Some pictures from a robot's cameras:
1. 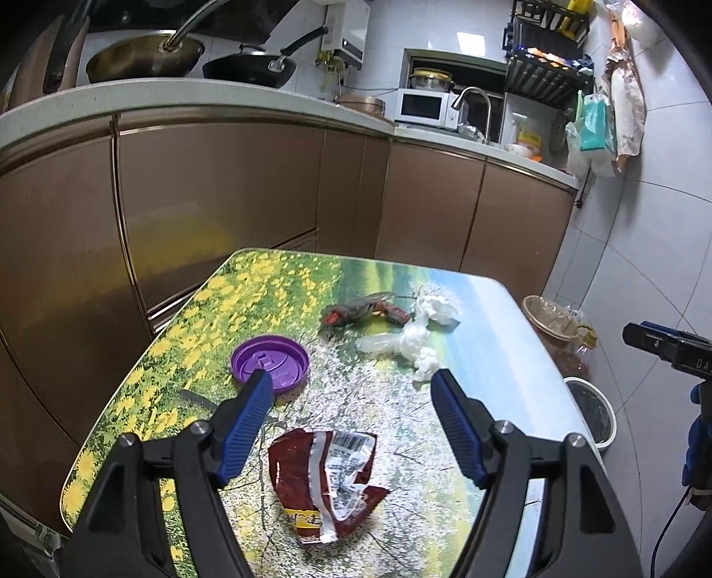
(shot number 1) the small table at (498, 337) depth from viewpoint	38.6cm
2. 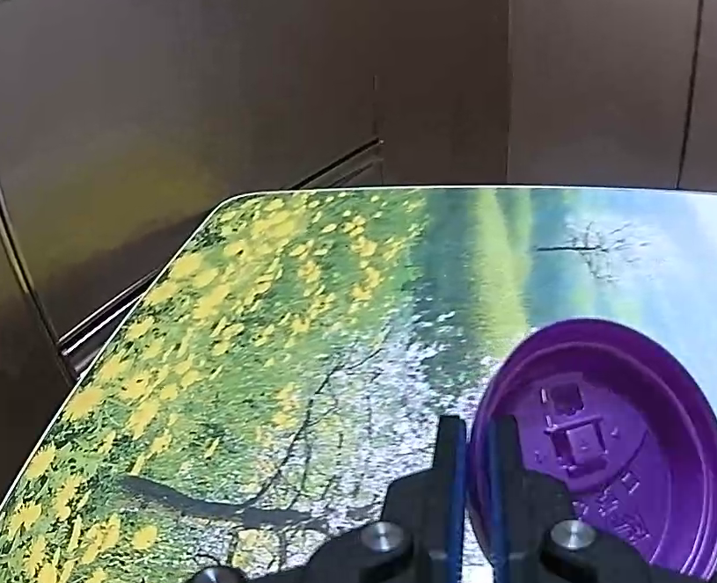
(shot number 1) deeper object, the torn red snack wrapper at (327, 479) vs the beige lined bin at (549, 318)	the beige lined bin
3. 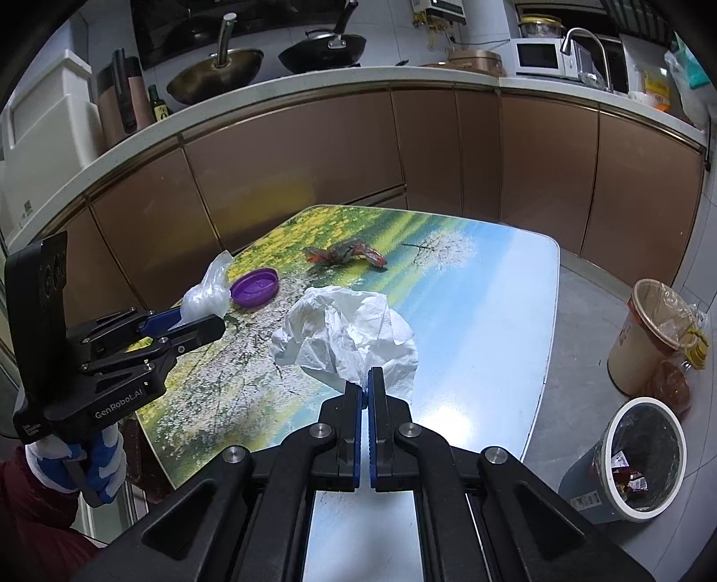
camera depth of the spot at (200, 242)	56.9cm
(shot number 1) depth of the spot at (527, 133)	115.8cm
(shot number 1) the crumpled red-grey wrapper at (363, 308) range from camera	37.1cm
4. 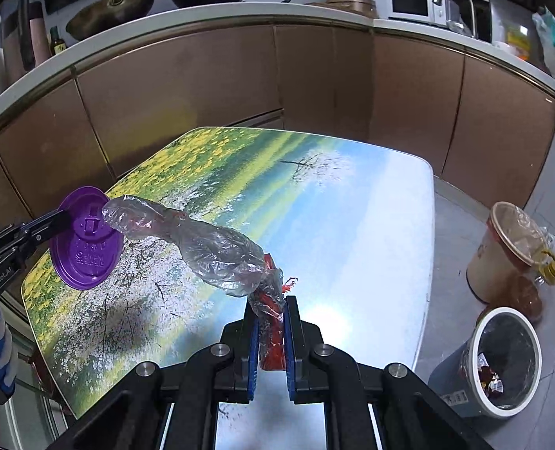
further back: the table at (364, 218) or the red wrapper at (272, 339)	the table
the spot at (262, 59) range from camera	61.7cm
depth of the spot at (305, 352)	7.5cm
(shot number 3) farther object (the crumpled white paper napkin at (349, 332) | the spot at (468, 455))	the crumpled white paper napkin at (349, 332)
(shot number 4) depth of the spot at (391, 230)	27.0cm
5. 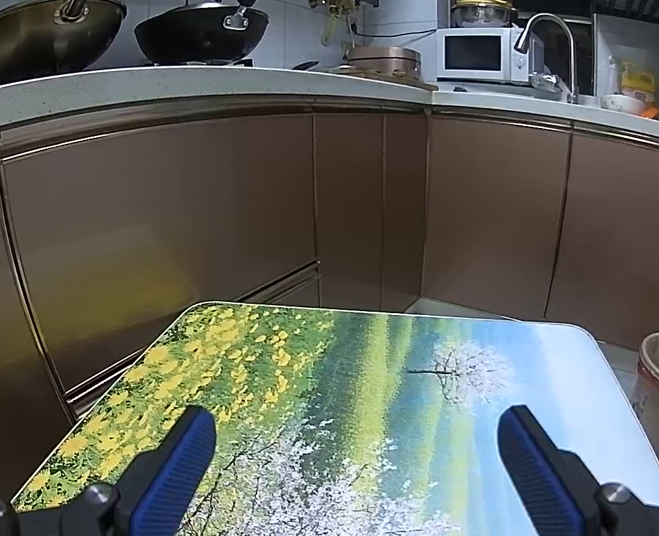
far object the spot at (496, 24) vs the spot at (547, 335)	the spot at (496, 24)
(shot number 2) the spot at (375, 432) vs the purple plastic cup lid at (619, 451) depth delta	16.8cm
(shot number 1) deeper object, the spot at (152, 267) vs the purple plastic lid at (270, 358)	the spot at (152, 267)
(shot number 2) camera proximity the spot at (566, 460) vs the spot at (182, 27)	the spot at (566, 460)
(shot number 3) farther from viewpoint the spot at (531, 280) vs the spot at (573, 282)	the spot at (573, 282)
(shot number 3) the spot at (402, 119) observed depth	68.9cm
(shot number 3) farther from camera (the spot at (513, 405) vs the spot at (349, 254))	the spot at (349, 254)
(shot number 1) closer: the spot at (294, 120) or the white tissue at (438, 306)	the white tissue at (438, 306)
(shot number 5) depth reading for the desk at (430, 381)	41.6cm
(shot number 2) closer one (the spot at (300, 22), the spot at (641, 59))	the spot at (300, 22)
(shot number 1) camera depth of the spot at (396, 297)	45.8cm
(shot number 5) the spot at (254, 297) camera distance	72.5cm
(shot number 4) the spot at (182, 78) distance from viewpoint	50.8cm
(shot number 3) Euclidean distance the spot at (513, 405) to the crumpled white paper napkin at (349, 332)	17.8cm
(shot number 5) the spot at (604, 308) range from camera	105.9cm
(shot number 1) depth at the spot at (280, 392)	25.9cm
